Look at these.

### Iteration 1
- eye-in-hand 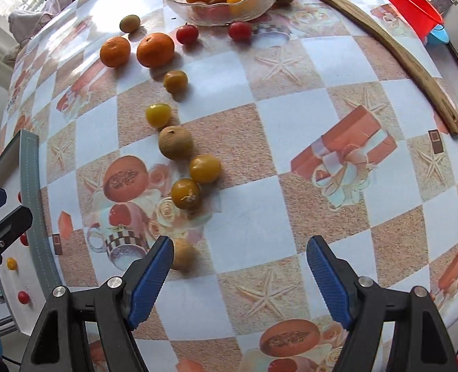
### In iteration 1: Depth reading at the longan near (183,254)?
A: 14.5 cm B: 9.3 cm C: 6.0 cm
A


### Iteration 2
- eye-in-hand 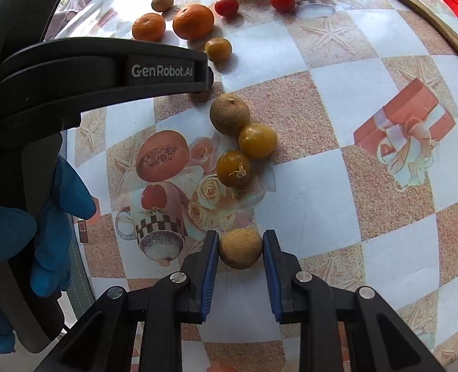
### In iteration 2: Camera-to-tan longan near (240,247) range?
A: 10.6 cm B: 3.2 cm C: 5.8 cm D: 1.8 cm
A

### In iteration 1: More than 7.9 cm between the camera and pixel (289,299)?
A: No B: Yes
B

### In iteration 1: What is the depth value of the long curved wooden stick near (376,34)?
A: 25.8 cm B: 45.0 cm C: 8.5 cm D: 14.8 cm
D

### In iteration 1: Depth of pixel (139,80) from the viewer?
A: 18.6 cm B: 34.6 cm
A

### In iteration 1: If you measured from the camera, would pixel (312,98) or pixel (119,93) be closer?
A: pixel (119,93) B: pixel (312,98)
B

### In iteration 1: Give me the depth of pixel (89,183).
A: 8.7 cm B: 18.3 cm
B

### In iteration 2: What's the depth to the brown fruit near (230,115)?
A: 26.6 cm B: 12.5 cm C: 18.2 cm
B

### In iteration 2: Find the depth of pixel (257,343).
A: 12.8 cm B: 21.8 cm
A

